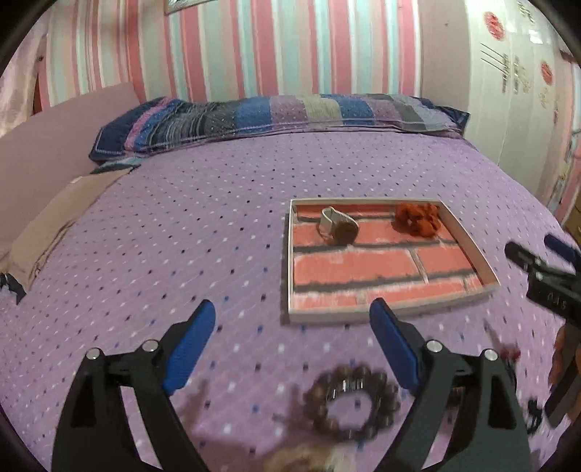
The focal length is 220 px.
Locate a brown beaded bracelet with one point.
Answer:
(351, 401)

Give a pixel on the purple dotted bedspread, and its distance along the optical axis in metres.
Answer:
(182,218), 0.465 metres

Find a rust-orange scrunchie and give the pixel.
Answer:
(418, 220)

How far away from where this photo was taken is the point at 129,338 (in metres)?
0.23

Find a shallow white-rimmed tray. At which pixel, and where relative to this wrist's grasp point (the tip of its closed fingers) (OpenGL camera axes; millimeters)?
(291, 261), offset (1, 3, -170)

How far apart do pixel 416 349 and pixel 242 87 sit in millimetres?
1732

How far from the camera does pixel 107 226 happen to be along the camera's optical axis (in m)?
0.47

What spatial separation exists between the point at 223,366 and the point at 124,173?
97.2 cm

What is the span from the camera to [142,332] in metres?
0.24

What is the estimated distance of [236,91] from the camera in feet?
4.38

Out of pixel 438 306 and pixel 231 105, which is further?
pixel 231 105

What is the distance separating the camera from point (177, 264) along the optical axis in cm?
35.3

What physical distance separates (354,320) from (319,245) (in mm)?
148

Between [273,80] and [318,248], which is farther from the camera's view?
[273,80]

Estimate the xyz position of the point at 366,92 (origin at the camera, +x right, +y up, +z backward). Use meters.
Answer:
(0.561, 1.085, -1.338)

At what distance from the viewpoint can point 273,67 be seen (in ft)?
4.04

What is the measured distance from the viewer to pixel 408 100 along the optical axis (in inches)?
44.10

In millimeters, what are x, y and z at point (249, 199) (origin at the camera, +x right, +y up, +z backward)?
(-94, 88, -497)

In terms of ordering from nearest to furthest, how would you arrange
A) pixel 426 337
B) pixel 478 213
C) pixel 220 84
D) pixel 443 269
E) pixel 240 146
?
pixel 426 337
pixel 443 269
pixel 478 213
pixel 240 146
pixel 220 84

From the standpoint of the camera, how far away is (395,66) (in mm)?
1170

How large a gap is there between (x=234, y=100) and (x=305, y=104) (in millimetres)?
756
